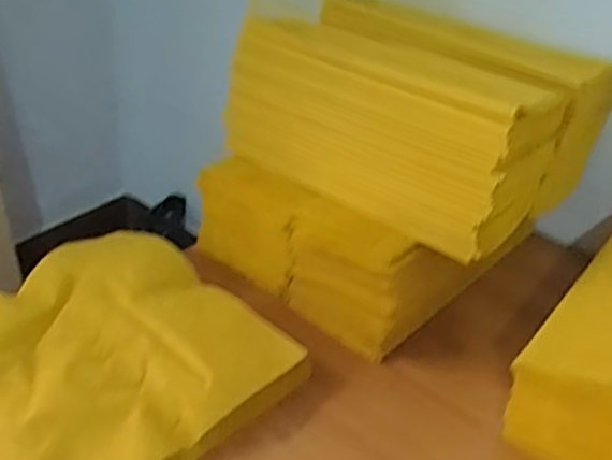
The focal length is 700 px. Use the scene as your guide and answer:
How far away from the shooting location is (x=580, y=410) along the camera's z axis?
21.18 inches

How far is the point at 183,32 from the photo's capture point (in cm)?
138.2

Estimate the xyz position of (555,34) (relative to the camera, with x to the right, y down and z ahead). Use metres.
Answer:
(0.441, -0.345, 1.232)

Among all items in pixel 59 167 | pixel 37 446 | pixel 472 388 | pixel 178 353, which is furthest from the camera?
pixel 59 167

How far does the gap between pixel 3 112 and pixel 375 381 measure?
2.800 ft

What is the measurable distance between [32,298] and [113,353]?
0.120 metres

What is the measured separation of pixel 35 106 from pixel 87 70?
128mm

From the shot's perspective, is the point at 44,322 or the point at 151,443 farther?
the point at 44,322

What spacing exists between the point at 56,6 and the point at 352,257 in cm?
84.2

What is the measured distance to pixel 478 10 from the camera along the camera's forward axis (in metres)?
1.140

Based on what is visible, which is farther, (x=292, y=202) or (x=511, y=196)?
(x=292, y=202)

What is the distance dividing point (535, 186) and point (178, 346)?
36.4 cm

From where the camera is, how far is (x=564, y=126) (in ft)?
2.169

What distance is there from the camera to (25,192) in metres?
1.278

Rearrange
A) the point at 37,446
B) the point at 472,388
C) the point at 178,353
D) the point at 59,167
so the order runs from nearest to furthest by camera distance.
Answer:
the point at 37,446, the point at 178,353, the point at 472,388, the point at 59,167

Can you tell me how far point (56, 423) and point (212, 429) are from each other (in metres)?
0.123

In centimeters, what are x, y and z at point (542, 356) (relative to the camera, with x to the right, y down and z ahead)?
(18.5, 9.8, 55.4)

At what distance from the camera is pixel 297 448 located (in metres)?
0.590

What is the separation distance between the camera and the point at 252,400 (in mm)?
605

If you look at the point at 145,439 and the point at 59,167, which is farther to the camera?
the point at 59,167

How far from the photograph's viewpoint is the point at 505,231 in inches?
25.54

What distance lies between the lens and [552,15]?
1.226 meters

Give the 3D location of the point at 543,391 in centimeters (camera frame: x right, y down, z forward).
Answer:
(18.5, 12.6, 55.3)
